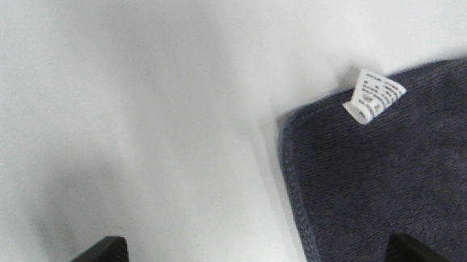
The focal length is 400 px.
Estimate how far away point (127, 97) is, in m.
0.163
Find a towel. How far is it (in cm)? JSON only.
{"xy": [420, 210], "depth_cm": 20.0}
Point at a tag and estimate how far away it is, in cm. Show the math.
Position in the image: (373, 95)
Endpoints: (360, 124), (385, 76)
Size in pixels = sqrt((385 - 360)^2 + (124 - 76)^2) = 54 px
Real size ≈ 2.3 cm
Distance = focal length * real size / size in pixels = 400 * 2.3 / 54 = 17.0 cm
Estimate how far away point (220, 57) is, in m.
0.170
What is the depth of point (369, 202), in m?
0.194
